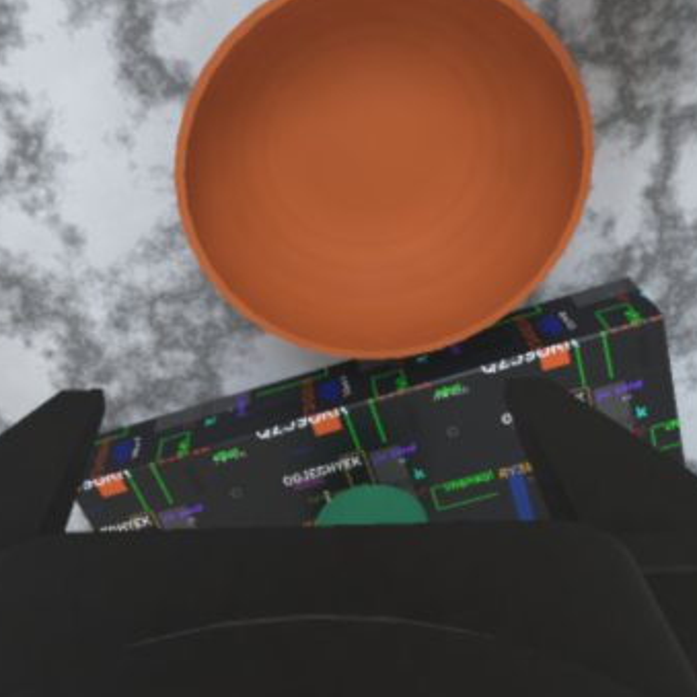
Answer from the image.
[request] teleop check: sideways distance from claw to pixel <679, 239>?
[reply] Right 141 millimeters
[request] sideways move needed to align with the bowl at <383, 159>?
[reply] Right 29 millimeters
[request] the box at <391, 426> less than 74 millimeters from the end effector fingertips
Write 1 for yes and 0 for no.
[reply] 0
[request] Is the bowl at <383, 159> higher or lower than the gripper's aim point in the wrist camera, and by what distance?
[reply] Up 2 millimeters
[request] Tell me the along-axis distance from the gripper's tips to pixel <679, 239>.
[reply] Around 146 millimeters
